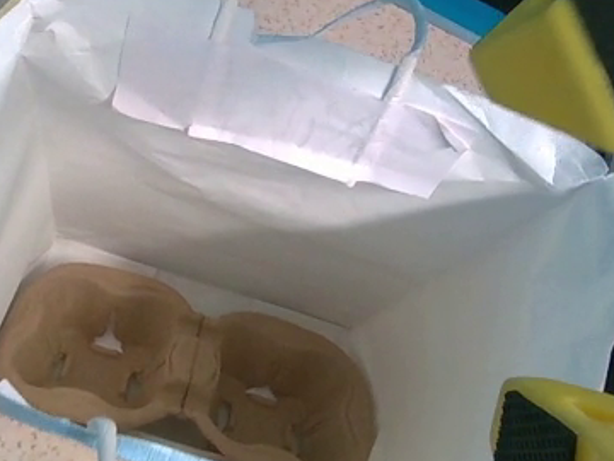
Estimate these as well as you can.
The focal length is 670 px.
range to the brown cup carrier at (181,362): 0.38 m.
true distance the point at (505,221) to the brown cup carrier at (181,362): 0.20 m.
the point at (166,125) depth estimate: 0.25 m.
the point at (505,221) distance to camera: 0.27 m.
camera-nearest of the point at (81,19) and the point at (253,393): The point at (81,19).
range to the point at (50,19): 0.21 m.
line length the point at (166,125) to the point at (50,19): 0.06 m.
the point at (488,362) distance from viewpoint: 0.29 m.
